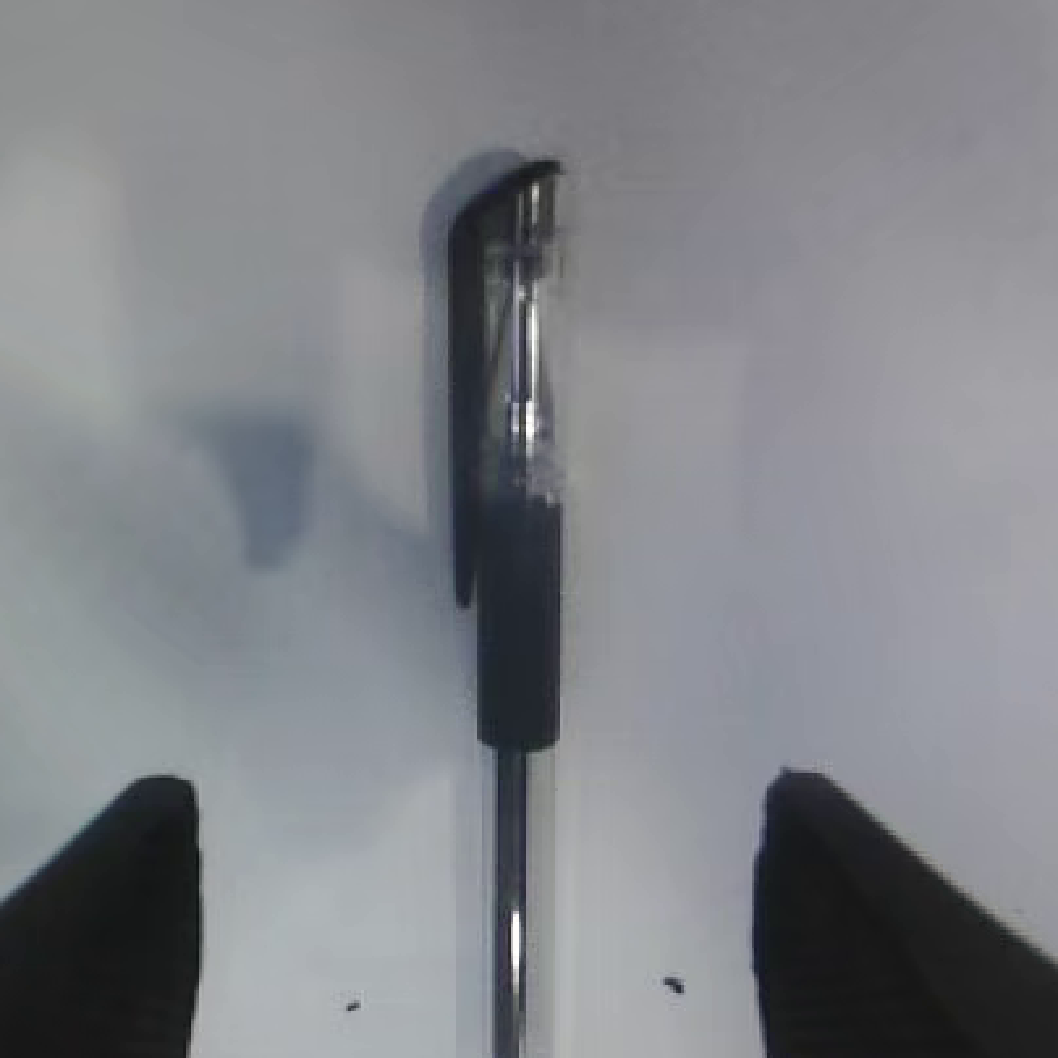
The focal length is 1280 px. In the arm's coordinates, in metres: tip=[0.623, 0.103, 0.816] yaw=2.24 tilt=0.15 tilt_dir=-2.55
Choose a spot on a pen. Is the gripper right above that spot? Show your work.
Pen: pixel (514, 624)
Spot straight below the gripper: (472, 720)
Gap right in the picture ≈ 0.004 m
Gap up in the picture ≈ 0.013 m
Picture right, in the arm's axes = (cos(yaw), sin(yaw)) = (cos(2.24), sin(2.24)) = (-0.620, 0.784)
Picture up, in the arm's axes = (-sin(yaw), cos(yaw)) = (-0.784, -0.620)
Move = gap right × picture right + gap up × picture up = 0.004 × (-0.620, 0.784) + 0.013 × (-0.784, -0.620) = (-0.013, -0.005) m
Target = tip + move = (0.623, 0.103) + (-0.013, -0.005) = (0.610, 0.098) m
Length of the move = √((-0.013)² + (-0.005)²) = 0.014 m
Lined up (within 0.02 m)? 0.014 < 0.02, so yes
